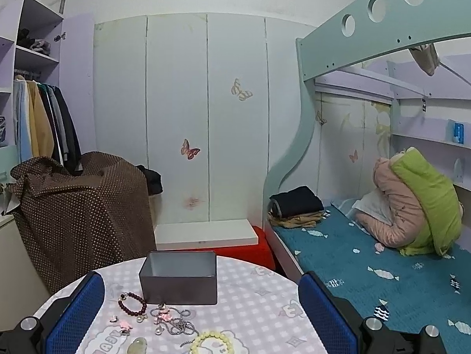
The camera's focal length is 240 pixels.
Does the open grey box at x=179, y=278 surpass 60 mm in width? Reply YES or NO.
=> YES
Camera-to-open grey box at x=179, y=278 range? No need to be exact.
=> It's roughly 411 mm from the lens.
